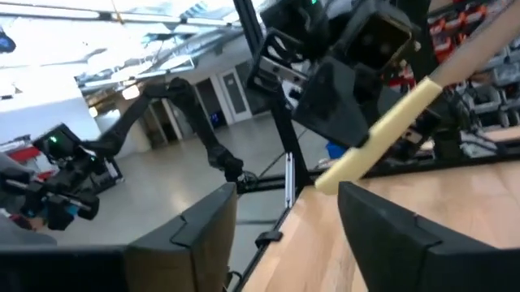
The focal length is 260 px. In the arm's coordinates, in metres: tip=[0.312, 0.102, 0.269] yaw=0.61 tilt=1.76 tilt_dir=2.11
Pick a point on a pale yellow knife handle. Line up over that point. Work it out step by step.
Pale yellow knife handle: at (360, 158)
Going straight down, the gripper lands: below the image
Gap right in the image ≈ 0.053 m
Gap up in the image ≈ 0.065 m
Image right, in the arm's axes = (cos(yaw), sin(yaw)) = (cos(0.61), sin(0.61)) = (0.820, 0.573)
Image up, in the arm's axes = (-sin(yaw), cos(yaw)) = (-0.573, 0.820)
Move = gap right × image right + gap up × image up = 0.053 × (0.820, 0.573) + 0.065 × (-0.573, 0.820) = (0.006, 0.084) m
Target = tip + move = (0.312, 0.102) + (0.006, 0.084) = (0.318, 0.186) m
Length of the move = √(0.006² + 0.084²) = 0.084 m
Lined up before the move (within 0.02 m)? 0.084 ≥ 0.02, so no
